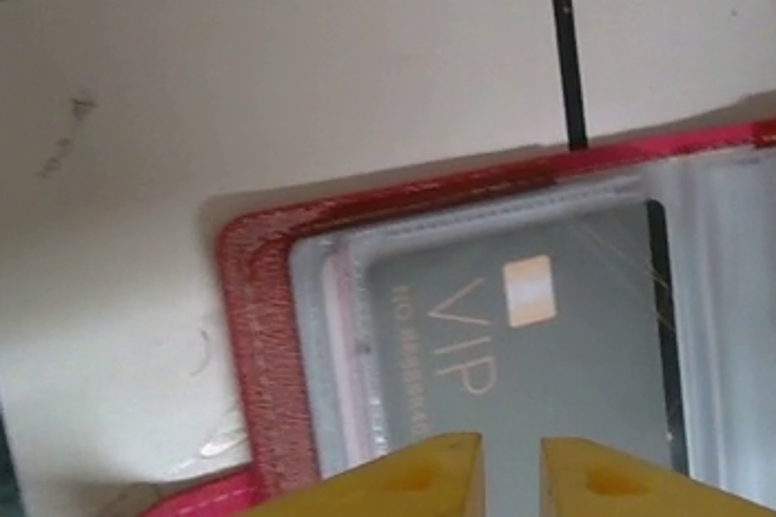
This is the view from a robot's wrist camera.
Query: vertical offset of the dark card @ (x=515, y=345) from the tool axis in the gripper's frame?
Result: Down: 2.3 centimeters.
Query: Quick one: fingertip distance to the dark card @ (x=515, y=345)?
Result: 5.7 centimeters.
